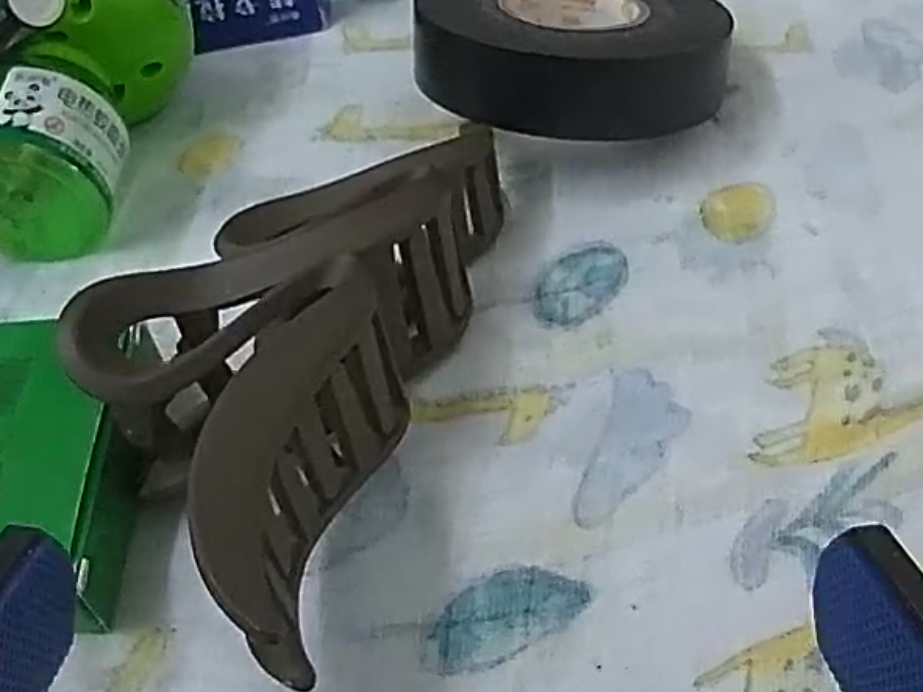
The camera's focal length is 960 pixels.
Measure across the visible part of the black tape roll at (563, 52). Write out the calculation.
Physical span ≈ 7.1 cm
Edges: (413, 42), (728, 59)
Span in the image = √((728 − 413)² + (59 − 42)²) = 315 px
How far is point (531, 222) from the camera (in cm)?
20.6
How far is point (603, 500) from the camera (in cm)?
15.7
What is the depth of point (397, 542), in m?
0.16
